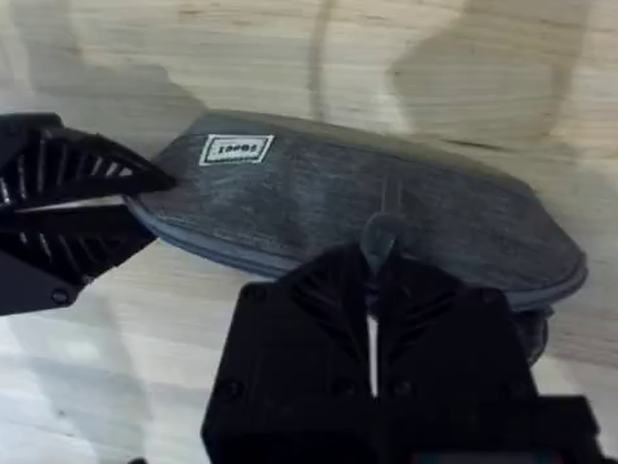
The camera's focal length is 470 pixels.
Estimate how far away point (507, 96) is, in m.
0.248
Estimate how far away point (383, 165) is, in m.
0.234
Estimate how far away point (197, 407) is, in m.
0.390
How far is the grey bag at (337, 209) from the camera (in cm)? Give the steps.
True size ≈ 22.4 cm
Edges: (156, 158), (583, 278)
Apparent size = √((583 - 156)² + (278 - 158)²) = 444 px
Distance from the camera = focal length · true size / apparent size = 470 · 22.4 / 444 = 23.7 cm
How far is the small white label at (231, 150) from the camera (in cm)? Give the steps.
True size ≈ 3.5 cm
Edges: (202, 150), (267, 150)
Apparent size = 267 - 202 = 65 px
Distance from the camera = focal length · true size / apparent size = 470 · 3.5 / 65 = 25.3 cm
